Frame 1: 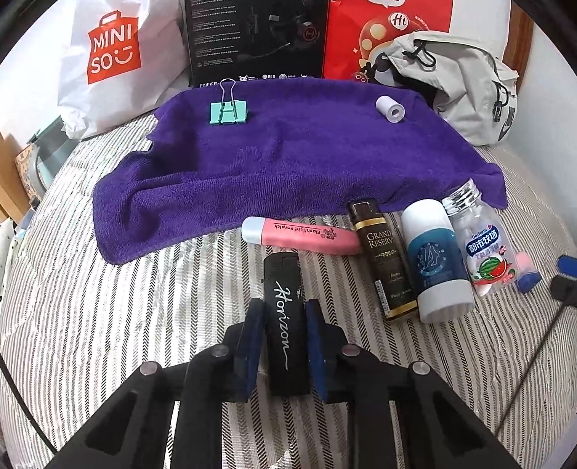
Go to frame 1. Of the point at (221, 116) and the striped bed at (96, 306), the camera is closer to the striped bed at (96, 306).
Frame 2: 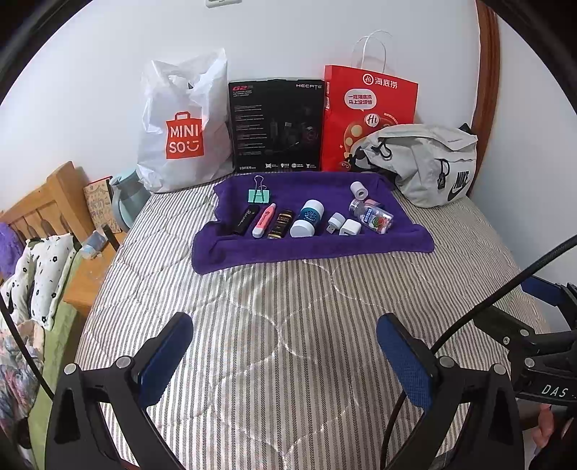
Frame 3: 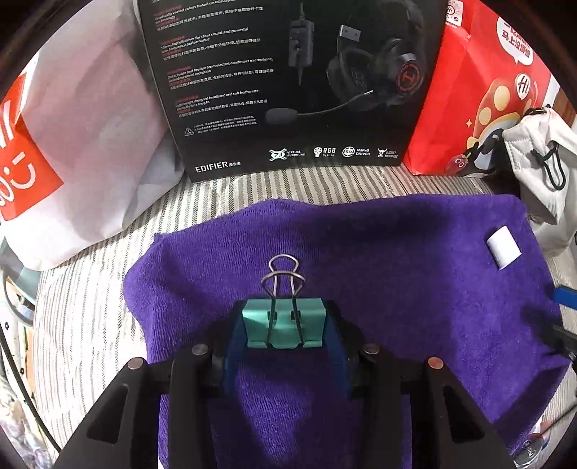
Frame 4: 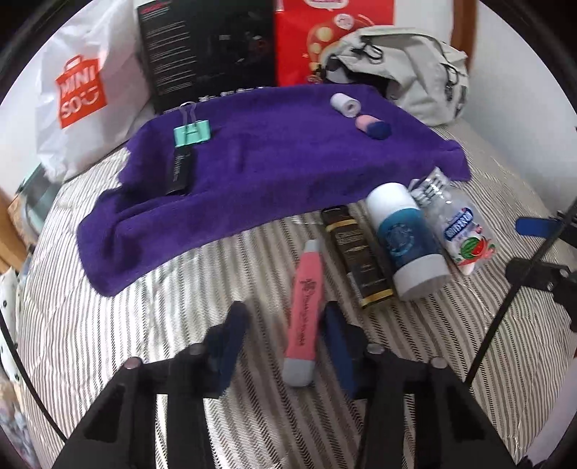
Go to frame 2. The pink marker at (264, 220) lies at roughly 37 centimeters from the camera.
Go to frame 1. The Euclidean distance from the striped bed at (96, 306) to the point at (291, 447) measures 15 centimeters.
